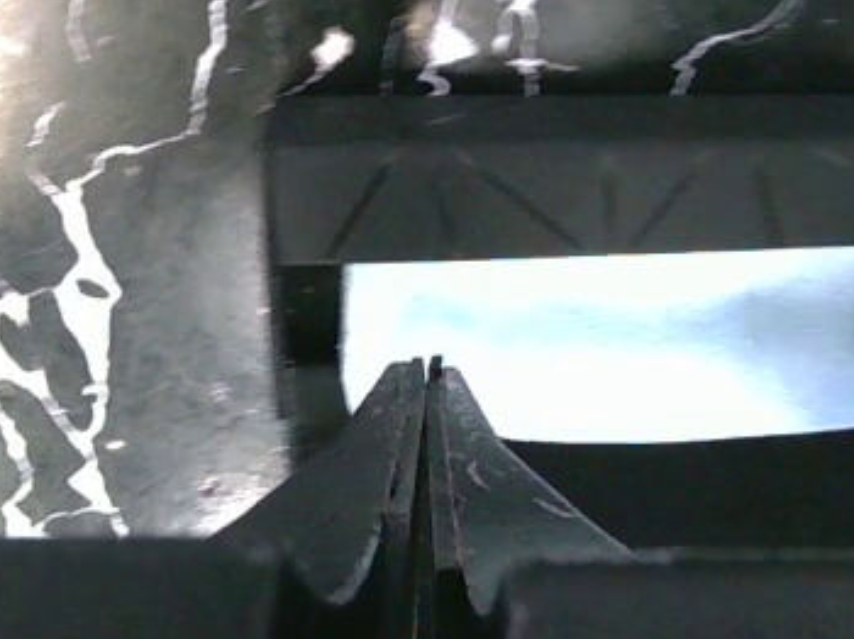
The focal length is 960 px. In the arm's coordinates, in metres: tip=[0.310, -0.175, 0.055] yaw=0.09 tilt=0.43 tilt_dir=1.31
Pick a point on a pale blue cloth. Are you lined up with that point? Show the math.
Pale blue cloth: at (645, 349)
Where the gripper would land: (395, 277)
Offset right in the image: about 0.052 m
Offset up in the image: about -0.021 m
Image right, in the arm's axes = (cos(yaw), sin(yaw)) = (cos(0.09), sin(0.09)) = (0.996, 0.090)
Image up, in the arm's axes = (-sin(yaw), cos(yaw)) = (-0.090, 0.996)
Move = offset right * image right + offset up * image up = 0.052 * (0.996, 0.090) + (-0.021) * (-0.090, 0.996) = (0.054, -0.016) m
Target = tip + move = (0.310, -0.175) + (0.054, -0.016) = (0.364, -0.191) m
Distance to move = sqrt(0.054^2 + (-0.016)^2) = 0.056 m
Lined up (within 0.02 m)? 0.056 >= 0.02, so no
